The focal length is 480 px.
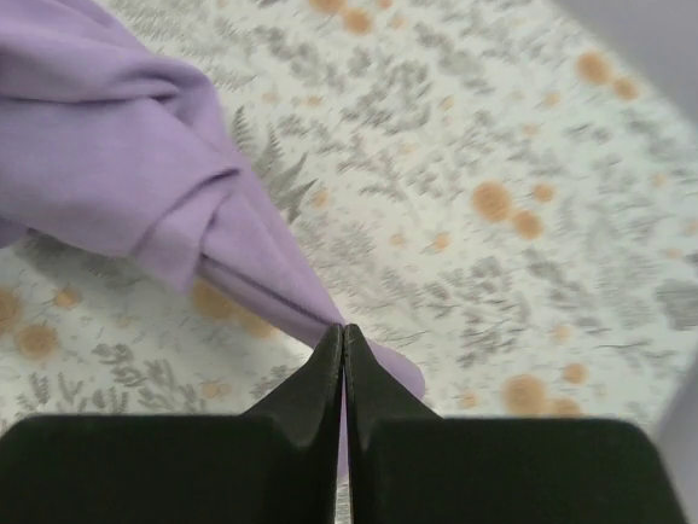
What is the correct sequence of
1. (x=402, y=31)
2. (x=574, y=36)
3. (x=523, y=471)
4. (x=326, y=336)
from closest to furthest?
(x=523, y=471), (x=326, y=336), (x=402, y=31), (x=574, y=36)

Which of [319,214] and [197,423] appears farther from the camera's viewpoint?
[319,214]

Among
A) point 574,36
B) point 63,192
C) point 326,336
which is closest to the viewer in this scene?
point 326,336

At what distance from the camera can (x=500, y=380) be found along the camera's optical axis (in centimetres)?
41.3

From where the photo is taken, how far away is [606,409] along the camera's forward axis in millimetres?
422

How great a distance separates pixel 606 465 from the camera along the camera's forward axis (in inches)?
1.22

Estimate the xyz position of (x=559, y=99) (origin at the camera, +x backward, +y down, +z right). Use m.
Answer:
(-0.492, -0.168, 0.218)

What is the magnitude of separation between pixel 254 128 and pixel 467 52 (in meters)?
0.234

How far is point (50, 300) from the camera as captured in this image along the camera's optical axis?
1.220ft

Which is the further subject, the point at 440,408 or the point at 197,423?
the point at 440,408

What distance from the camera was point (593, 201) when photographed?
47.0cm

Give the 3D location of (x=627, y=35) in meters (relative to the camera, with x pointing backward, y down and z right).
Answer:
(-0.518, -0.247, 0.304)

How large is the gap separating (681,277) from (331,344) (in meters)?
0.479

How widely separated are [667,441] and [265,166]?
1.453 feet

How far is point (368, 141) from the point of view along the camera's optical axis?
17.60 inches

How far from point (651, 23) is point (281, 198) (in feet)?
1.403

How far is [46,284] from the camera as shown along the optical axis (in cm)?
37.4

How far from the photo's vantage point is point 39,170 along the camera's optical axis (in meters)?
0.196

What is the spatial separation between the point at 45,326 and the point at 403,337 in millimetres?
289

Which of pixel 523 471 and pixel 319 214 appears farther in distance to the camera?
pixel 319 214

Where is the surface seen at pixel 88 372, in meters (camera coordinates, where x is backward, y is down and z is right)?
(-0.364, 0.086, -0.202)

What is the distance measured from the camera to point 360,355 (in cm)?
11.4

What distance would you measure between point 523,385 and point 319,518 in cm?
39.8
